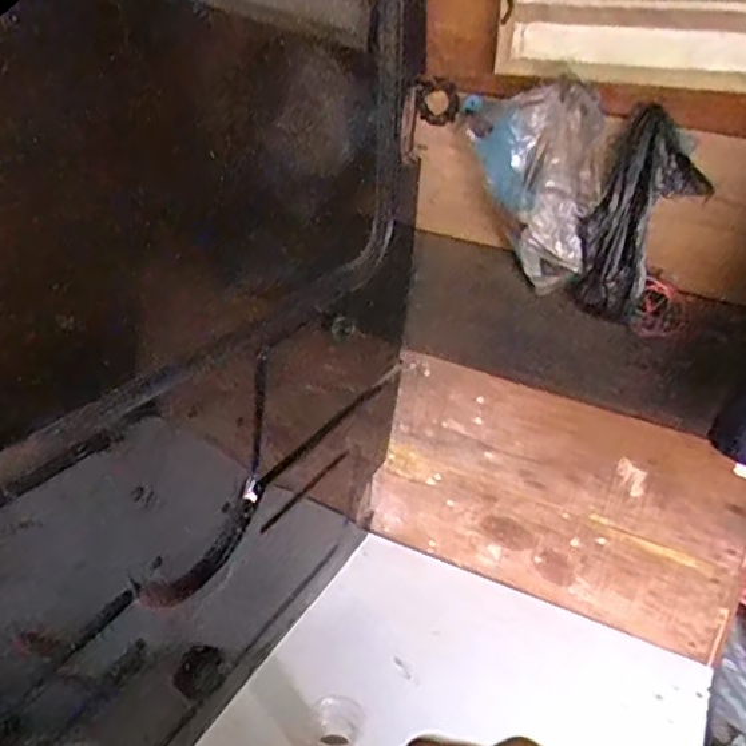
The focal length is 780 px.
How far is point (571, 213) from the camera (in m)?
0.916
